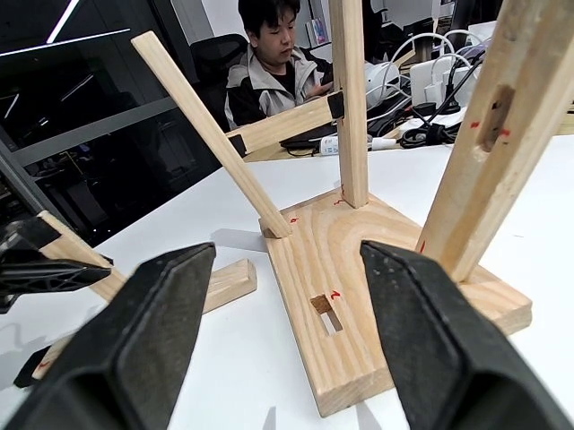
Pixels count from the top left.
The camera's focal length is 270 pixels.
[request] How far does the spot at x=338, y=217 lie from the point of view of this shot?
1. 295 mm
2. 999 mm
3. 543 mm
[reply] 1
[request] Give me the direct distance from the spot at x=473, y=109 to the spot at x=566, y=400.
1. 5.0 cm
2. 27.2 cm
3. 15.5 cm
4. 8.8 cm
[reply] 3
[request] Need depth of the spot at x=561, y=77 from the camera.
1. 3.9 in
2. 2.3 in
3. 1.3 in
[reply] 1
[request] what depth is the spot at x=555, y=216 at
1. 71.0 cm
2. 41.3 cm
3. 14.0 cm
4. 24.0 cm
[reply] 4
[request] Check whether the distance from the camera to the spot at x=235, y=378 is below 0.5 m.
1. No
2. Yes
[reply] 2
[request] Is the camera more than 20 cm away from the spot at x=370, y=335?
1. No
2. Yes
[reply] 1
